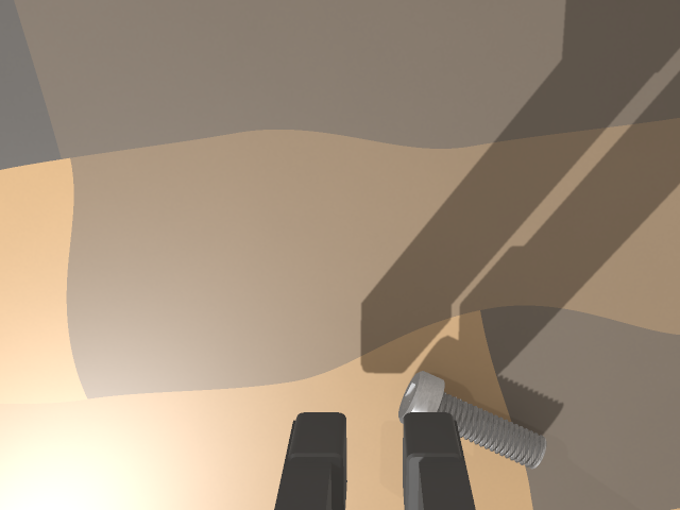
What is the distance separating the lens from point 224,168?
16.6 cm

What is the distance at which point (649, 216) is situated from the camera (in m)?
0.163

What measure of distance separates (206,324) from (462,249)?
6.0 centimetres

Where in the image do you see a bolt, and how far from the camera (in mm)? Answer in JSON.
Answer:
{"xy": [474, 421], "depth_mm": 168}

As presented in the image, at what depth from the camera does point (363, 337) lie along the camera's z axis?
17.4 cm

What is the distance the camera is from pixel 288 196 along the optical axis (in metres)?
0.167

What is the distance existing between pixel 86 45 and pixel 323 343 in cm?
8.1

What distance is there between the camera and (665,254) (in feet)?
0.542

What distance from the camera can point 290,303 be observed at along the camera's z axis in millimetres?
173

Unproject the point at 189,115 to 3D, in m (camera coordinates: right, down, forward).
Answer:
(-0.032, -0.029, 0.164)

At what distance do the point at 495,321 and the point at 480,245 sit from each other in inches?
0.70

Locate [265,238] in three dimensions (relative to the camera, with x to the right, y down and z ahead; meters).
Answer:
(-0.016, -0.004, 0.170)

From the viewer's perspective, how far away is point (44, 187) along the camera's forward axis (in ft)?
0.557

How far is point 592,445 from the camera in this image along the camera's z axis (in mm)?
177

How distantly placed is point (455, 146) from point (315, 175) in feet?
0.100
